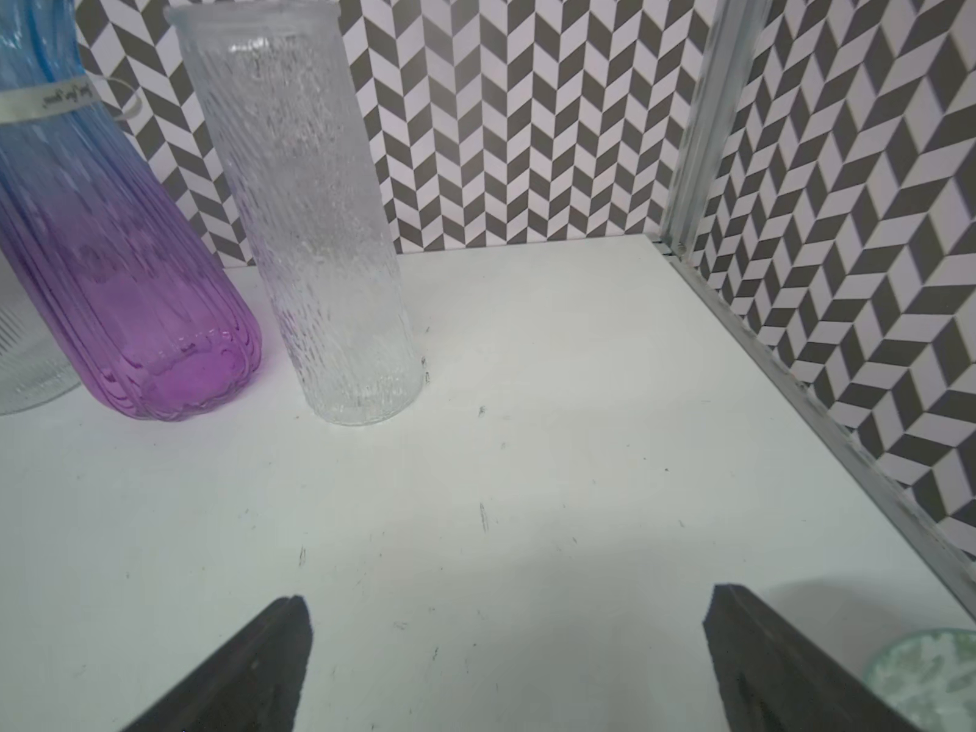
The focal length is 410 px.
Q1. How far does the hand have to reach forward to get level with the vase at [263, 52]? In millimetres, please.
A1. 133

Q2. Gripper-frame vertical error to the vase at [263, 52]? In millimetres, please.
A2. up: 123

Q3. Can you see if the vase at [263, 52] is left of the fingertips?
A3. yes

